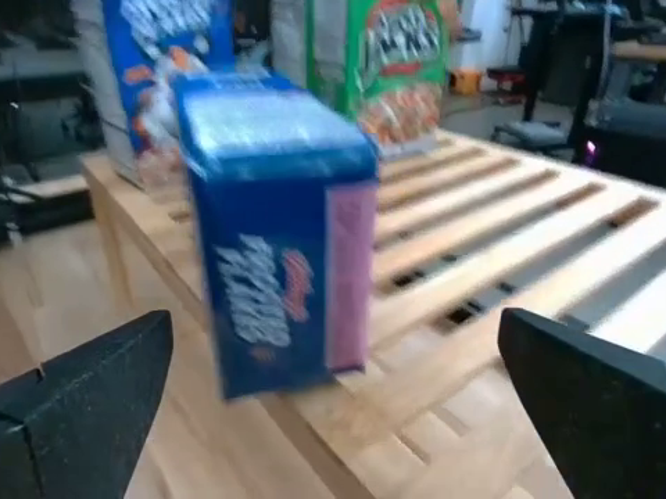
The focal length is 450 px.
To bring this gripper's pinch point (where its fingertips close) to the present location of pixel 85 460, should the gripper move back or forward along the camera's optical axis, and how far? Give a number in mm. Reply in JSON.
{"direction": "back", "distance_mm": 41}

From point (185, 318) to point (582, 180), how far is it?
1.111 feet

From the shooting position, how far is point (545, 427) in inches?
3.68

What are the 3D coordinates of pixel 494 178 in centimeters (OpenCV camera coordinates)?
(9.7, -4.3, 27.9)

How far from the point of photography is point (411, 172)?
0.296m

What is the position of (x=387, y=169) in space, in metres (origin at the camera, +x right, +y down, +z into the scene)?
(0.034, -0.051, 0.290)

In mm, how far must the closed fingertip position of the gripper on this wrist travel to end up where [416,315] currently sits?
61

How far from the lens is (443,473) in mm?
110

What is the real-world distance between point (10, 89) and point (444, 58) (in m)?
0.926

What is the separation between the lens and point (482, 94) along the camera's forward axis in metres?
4.908

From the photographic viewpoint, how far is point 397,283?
19.0cm

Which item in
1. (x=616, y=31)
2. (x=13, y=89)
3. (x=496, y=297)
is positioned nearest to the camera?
(x=496, y=297)

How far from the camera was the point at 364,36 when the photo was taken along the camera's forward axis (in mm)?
254

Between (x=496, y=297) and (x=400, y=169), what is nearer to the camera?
(x=496, y=297)

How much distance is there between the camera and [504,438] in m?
0.120

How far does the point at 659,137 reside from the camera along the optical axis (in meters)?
2.291

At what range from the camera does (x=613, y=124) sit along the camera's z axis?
2.508 meters

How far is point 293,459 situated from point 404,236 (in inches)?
6.92

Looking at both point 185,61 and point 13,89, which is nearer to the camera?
point 185,61

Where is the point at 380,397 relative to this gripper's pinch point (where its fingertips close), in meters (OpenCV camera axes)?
(0.011, 0.024, 0.021)

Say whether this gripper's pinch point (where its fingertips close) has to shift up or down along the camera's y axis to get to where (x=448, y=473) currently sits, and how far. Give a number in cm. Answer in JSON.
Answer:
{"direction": "down", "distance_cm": 3.5}

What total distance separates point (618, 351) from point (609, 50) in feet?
12.841

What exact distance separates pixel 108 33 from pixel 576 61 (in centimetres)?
436.7

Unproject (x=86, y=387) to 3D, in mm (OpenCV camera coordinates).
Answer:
(-39, 22, 68)

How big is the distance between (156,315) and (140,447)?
27 mm

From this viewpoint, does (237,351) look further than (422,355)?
No

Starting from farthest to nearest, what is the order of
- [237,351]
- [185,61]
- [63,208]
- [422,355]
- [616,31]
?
[616,31] → [63,208] → [185,61] → [422,355] → [237,351]
